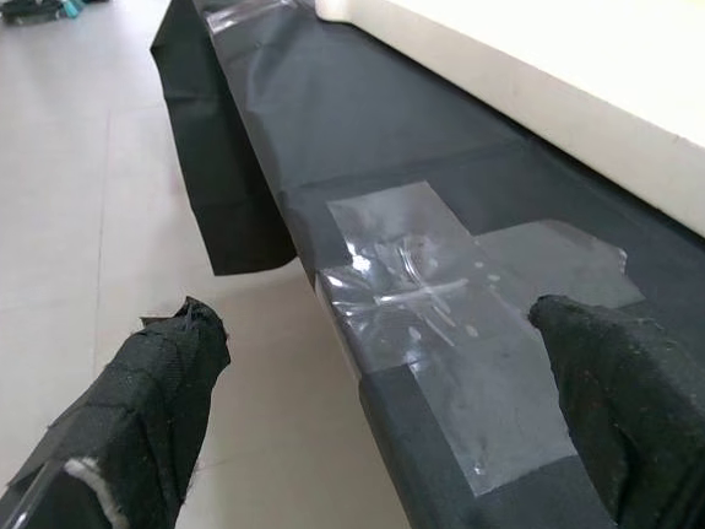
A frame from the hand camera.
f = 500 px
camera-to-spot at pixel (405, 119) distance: 331 mm
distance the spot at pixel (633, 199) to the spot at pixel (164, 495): 254 mm
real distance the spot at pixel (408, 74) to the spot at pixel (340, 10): 140 mm
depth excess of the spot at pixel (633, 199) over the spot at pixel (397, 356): 56 mm
